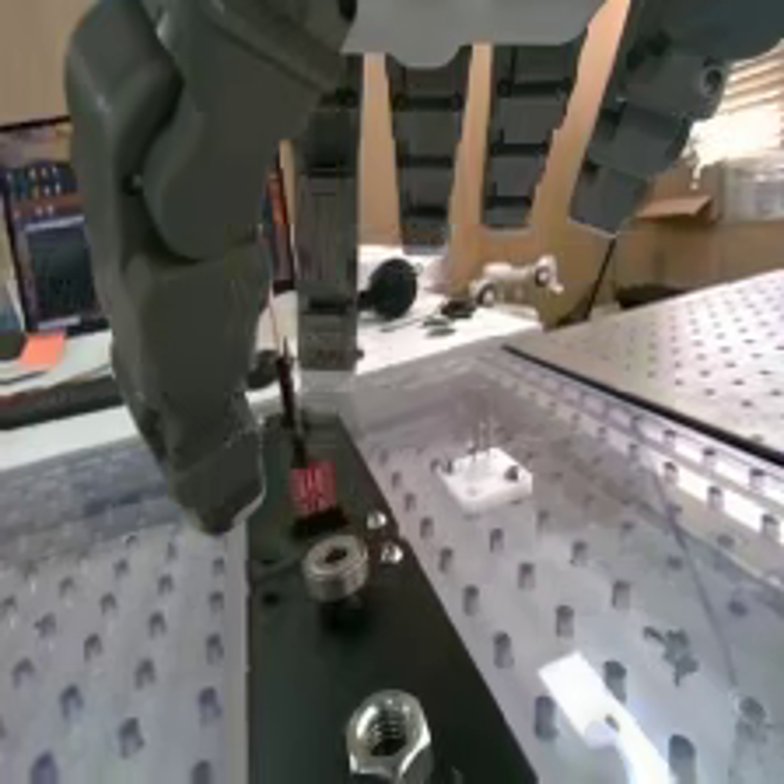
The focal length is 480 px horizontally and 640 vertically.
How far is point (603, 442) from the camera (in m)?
0.274
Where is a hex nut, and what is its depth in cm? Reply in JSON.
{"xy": [390, 733], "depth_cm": 11.5}
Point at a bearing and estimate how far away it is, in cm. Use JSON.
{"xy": [337, 565], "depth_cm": 17.0}
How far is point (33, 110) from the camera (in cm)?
216.5
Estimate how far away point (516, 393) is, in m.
0.363
